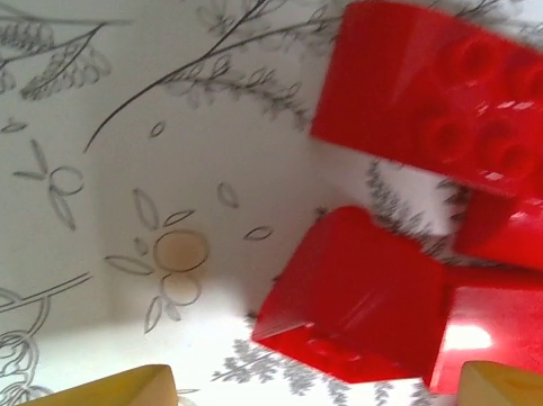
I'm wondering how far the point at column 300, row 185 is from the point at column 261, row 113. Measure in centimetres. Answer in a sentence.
The distance is about 2.0 cm.
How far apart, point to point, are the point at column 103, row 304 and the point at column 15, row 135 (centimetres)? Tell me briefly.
About 4.4 cm, straight-line.
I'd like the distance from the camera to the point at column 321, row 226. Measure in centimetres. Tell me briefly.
Somewhere near 10.4 cm.
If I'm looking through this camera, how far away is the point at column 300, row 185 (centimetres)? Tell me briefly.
About 11.0 cm from the camera.
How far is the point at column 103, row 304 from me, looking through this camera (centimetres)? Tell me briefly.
Approximately 11.1 cm.
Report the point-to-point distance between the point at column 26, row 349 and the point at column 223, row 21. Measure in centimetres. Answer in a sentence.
That's roughly 9.2 cm.
